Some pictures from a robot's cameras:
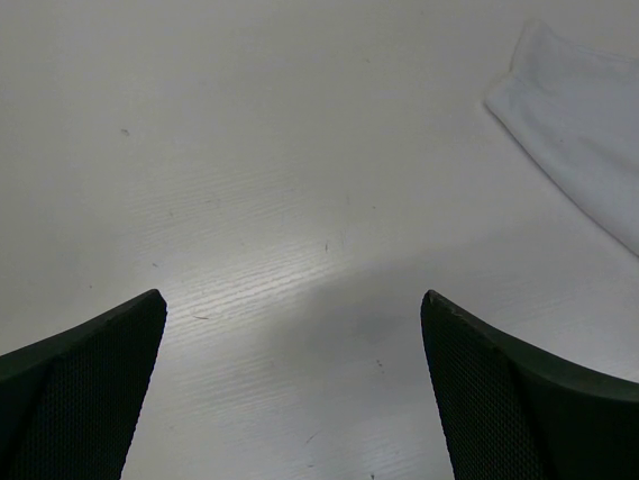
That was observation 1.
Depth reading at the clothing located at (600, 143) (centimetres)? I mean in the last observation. Approx. 37.2 cm
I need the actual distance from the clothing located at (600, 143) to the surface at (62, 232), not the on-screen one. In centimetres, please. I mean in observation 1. Approx. 45.3 cm
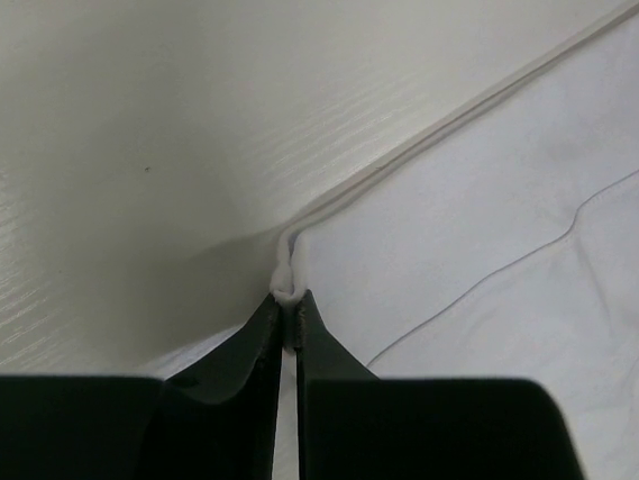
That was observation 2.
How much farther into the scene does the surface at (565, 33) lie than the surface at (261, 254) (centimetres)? Approx. 3.2 cm
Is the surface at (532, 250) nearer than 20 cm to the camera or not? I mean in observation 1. No
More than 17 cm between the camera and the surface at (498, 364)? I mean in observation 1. No
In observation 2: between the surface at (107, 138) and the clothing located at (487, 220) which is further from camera The clothing located at (487, 220)
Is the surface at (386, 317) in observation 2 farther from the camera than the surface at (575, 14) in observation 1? No
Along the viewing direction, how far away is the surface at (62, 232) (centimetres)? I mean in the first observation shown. Approx. 35.6 cm
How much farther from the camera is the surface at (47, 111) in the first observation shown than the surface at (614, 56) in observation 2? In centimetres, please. 17.5 cm
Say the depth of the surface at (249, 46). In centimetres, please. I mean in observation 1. Approx. 37.8 cm
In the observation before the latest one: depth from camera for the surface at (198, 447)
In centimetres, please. Approx. 33.7 cm
